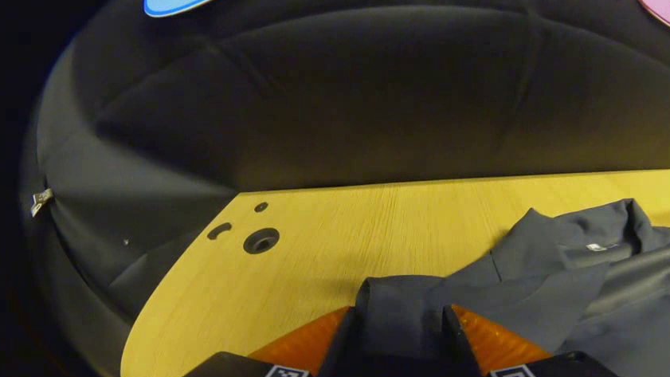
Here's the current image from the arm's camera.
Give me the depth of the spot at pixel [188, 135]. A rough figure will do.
about 0.33 metres

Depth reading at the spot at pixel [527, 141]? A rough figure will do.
about 0.25 metres

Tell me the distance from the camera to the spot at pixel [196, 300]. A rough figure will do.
about 0.24 metres

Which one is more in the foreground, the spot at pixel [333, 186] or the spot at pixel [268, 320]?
the spot at pixel [268, 320]

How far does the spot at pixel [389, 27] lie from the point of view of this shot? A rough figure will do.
about 0.19 metres

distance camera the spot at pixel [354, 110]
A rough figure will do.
about 0.27 metres

